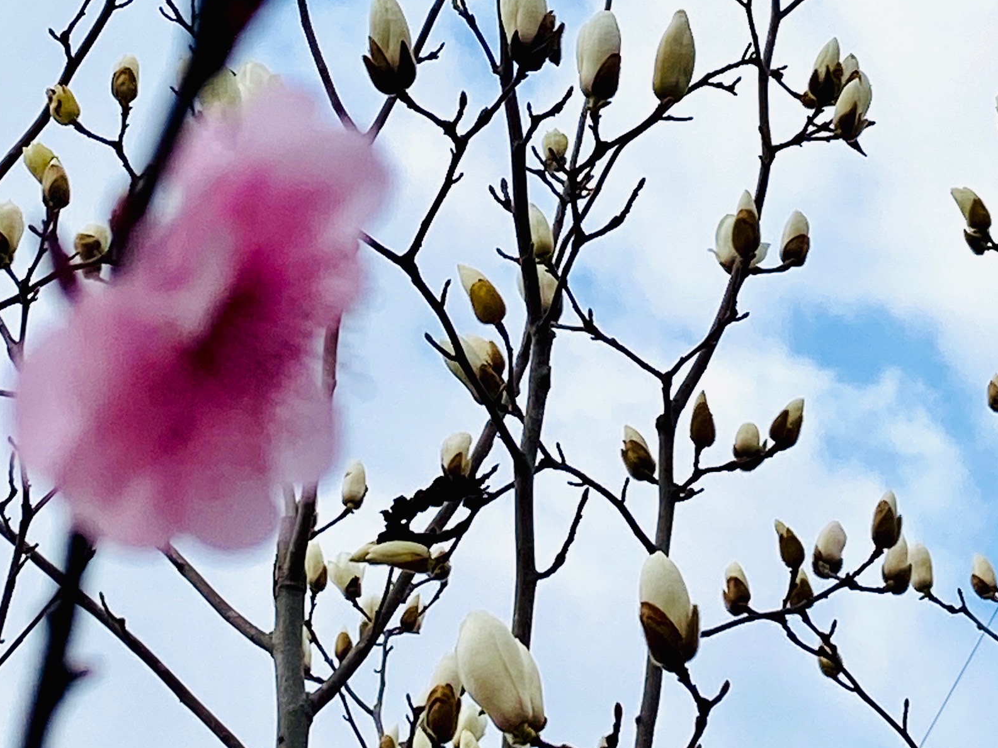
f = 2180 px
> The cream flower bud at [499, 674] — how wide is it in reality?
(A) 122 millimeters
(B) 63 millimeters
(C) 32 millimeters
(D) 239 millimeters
C
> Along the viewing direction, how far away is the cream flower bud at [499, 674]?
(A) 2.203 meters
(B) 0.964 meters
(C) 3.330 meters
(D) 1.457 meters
B
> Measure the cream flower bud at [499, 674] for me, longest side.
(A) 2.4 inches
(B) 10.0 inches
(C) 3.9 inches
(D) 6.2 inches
A
